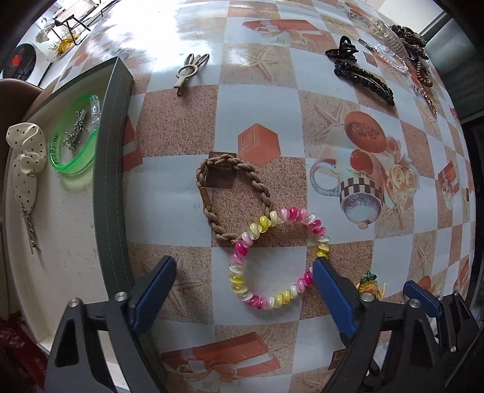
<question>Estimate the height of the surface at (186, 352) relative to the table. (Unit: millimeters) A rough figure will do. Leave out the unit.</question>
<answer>0</answer>
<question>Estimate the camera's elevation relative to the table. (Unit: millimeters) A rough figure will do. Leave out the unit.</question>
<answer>126</answer>
